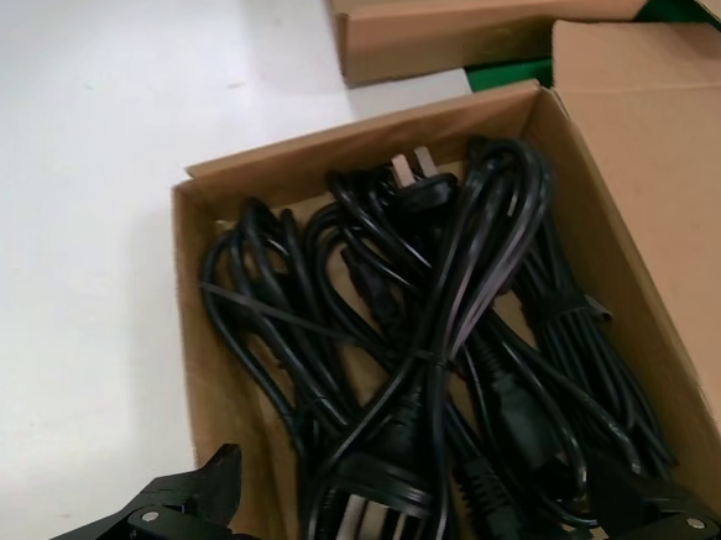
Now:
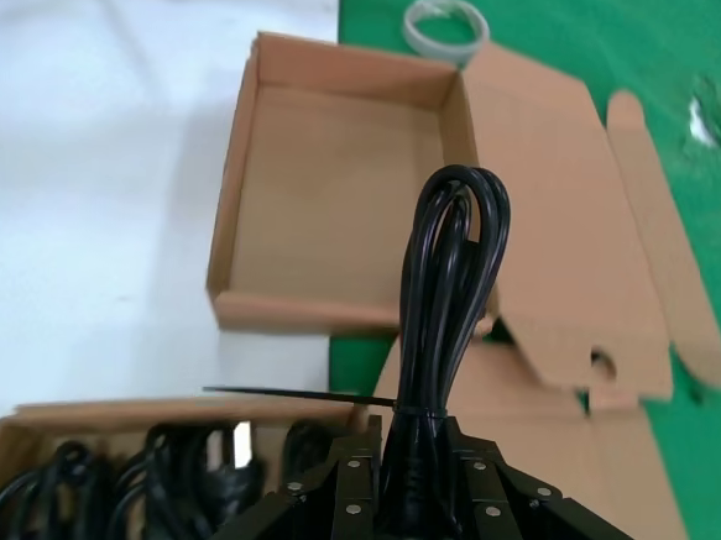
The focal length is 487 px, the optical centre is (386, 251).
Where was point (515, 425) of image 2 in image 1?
[701, 96]
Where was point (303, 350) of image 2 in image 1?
[441, 85]
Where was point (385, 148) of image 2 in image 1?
out of view
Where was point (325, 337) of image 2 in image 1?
[460, 70]
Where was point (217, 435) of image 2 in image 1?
[399, 157]
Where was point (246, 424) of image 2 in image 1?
[423, 147]
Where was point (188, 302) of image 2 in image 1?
[300, 70]
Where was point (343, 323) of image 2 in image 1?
[488, 25]
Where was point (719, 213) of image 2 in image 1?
out of view
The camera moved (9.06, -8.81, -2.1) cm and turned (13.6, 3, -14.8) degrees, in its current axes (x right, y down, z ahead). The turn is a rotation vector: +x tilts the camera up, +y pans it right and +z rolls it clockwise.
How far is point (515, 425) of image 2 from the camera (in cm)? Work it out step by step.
Match in image 1: (701, 96)
Lens distortion: small
Corrected for the turn = (701, 96) rotated by (-13.6, -3, 14.8) degrees = (671, 294)
Disparity in x = 671 − 515 = 156 px
Pixels from centre = 671 − 386 = 285 px
Depth = (focal length × move right − pixels from centre × move ahead) ÷ disparity = (487 × 9.06 − 285 × (-2.1)) ÷ 156 = (4412.22 − (-598.5)) ÷ 156 = 5010.72 ÷ 156 = 32.1 cm
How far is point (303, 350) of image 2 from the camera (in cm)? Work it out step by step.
Match in image 1: (441, 85)
Lens distortion: small
Corrected for the turn = (441, 85) rotated by (-13.6, -3, 14.8) degrees = (438, 221)
Disparity in x = 438 − 303 = 135 px
Pixels from centre = 438 − 386 = 52 px
Depth = (focal length × move right − pixels from centre × move ahead) ÷ disparity = (487 × 9.06 − 52 × (-2.1)) ÷ 135 = (4412.22 − (-109.2)) ÷ 135 = 4521.42 ÷ 135 = 33.5 cm
